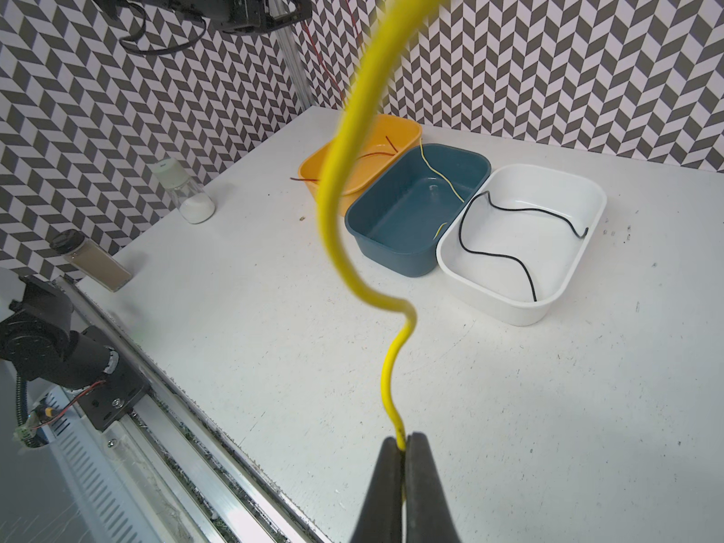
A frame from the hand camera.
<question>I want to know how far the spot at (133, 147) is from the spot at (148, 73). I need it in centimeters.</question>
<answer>14.9 cm.</answer>
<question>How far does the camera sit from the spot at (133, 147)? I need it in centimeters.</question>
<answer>71.5 cm.</answer>
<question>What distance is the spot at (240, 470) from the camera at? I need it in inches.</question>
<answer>14.4 in.</answer>
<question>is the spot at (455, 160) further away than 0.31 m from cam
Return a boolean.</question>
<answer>True</answer>
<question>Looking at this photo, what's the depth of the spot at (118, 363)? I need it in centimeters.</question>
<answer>49.0 cm.</answer>
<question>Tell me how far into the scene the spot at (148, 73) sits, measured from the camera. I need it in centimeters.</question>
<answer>70.1 cm.</answer>
